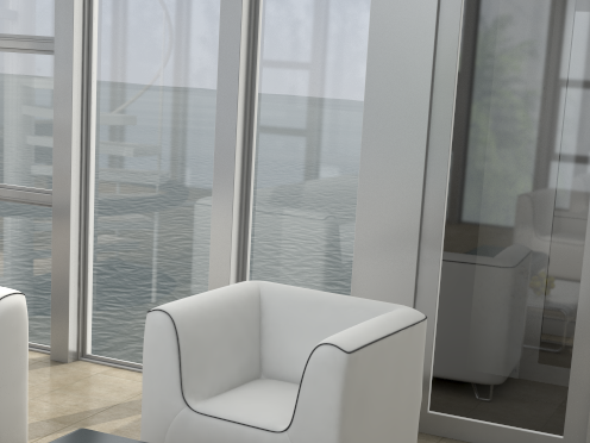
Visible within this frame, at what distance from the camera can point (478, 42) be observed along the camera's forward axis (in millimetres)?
4366

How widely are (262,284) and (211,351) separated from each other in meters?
0.48

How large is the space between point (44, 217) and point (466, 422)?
2.44 m

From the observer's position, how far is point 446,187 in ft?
14.7

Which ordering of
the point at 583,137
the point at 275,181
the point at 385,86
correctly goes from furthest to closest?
1. the point at 275,181
2. the point at 385,86
3. the point at 583,137

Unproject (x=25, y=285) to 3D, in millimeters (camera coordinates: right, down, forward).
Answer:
(-1422, 339, 5638)

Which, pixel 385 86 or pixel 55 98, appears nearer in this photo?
pixel 385 86

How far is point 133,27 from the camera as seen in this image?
17.0 feet

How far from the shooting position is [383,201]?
4588 mm

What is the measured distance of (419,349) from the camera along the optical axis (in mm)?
3838

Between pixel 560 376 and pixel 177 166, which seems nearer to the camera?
pixel 560 376

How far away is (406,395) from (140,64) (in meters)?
2.28

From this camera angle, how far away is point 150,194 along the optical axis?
17.2 ft

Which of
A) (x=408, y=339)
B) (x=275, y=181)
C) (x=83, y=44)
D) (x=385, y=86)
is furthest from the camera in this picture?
(x=83, y=44)

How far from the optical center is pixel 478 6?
4352mm

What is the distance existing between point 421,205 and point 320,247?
0.58m

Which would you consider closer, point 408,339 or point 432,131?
point 408,339

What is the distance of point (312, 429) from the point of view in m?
3.41

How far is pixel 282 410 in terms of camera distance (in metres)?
3.65

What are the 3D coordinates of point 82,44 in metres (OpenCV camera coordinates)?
(-1.04, -0.86, 5.27)

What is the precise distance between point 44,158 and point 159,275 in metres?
0.88

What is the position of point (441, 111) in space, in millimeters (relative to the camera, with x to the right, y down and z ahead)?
(620, -463, 4453)

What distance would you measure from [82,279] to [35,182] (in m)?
0.56
